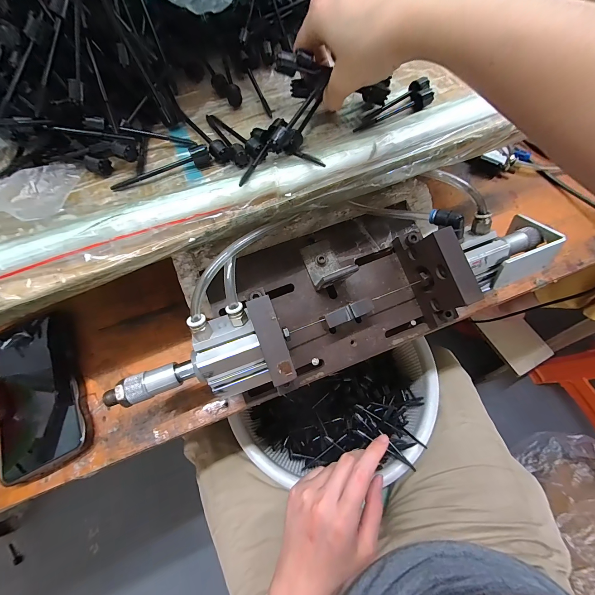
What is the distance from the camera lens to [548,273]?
0.358 metres

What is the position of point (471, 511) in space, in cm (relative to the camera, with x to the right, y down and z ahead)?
(21.9, 27.0, 35.4)

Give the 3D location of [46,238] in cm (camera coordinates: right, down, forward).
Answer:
(-18.1, -4.3, 20.3)

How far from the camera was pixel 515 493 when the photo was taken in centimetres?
36.2

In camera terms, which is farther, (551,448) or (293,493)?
(551,448)

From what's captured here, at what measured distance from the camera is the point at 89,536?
816 mm

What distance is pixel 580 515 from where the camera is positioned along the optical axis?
0.525 meters

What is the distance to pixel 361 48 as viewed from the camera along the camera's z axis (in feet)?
0.641

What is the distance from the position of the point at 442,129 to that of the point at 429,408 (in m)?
0.399

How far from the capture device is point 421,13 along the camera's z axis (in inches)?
6.37

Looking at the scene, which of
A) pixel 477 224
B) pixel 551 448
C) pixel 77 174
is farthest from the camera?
pixel 551 448

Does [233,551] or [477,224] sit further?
[233,551]

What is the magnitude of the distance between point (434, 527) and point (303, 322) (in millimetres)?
314

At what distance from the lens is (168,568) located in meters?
0.809

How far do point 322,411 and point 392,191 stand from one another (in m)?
0.349

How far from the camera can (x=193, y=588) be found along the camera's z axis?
804 mm

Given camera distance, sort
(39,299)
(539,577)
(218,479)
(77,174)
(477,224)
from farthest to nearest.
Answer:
(218,479) > (539,577) > (477,224) > (77,174) > (39,299)

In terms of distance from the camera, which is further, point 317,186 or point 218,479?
point 218,479

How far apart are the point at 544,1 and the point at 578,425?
4.056 ft

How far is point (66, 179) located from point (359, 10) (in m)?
0.254

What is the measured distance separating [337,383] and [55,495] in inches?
39.35

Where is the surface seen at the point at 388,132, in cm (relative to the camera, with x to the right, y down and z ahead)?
(7.8, -14.1, 24.1)

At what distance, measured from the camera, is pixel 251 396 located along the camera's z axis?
280 mm
